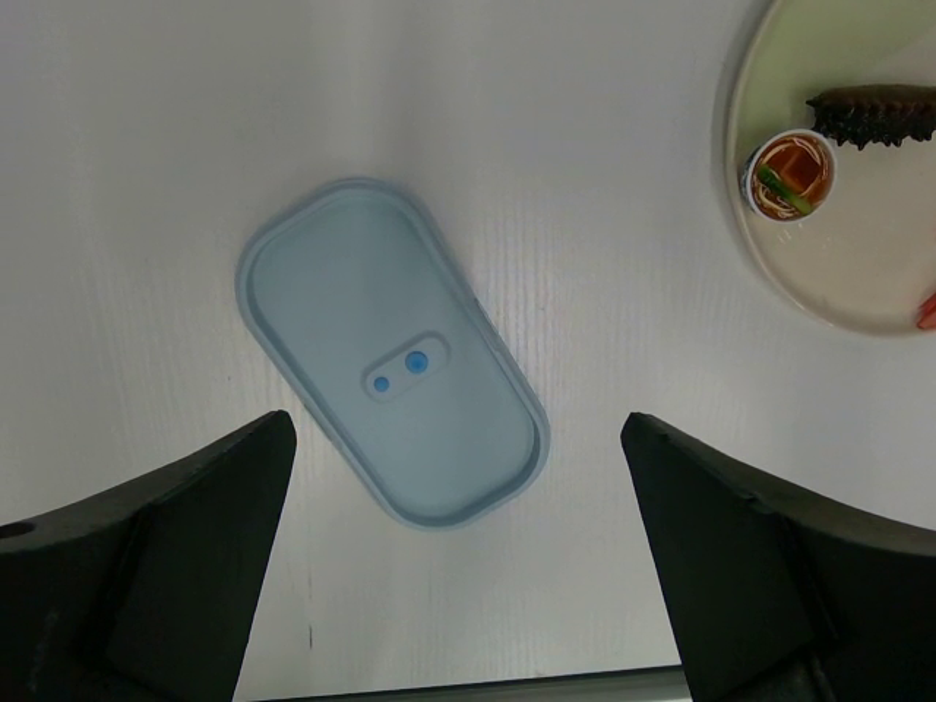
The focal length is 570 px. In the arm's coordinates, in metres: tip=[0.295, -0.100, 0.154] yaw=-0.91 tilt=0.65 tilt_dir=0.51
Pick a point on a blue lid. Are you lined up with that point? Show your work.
Blue lid: pixel (392, 370)
Where the gripper would land if lowered vertically: (433, 333)
Gap right in the image ≈ -0.020 m
Gap up in the image ≈ -0.020 m
Image right, in the arm's axes = (cos(yaw), sin(yaw)) = (cos(-0.91), sin(-0.91)) = (0.614, -0.790)
Image up, in the arm's axes = (-sin(yaw), cos(yaw)) = (0.790, 0.614)
Move = gap right · image right + gap up · image up = -0.020 · (0.614, -0.790) + (-0.020) · (0.790, 0.614) = (-0.028, 0.004) m
New position = tip + move = (0.295, -0.100) + (-0.028, 0.004) = (0.267, -0.096) m
Length of the move = √((-0.028)² + 0.004²) = 0.028 m
Lined up (within 0.02 m)? 0.028 ≥ 0.02, so no
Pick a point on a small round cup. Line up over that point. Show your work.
Small round cup: pixel (791, 174)
Where the gripper would land if lowered vertically: (433, 333)
Gap right in the image ≈ 0.164 m
Gap up in the image ≈ 0.079 m
Image right, in the arm's axes = (cos(yaw), sin(yaw)) = (cos(-0.91), sin(-0.91)) = (0.614, -0.790)
Image up, in the arm's axes = (-sin(yaw), cos(yaw)) = (0.790, 0.614)
Move = gap right · image right + gap up · image up = 0.164 · (0.614, -0.790) + 0.079 · (0.790, 0.614) = (0.163, -0.081) m
New position = tip + move = (0.295, -0.100) + (0.163, -0.081) = (0.458, -0.181) m
Length of the move = √(0.163² + (-0.081)²) = 0.182 m
Lined up already (within 0.02 m)? 0.182 ≥ 0.02, so no
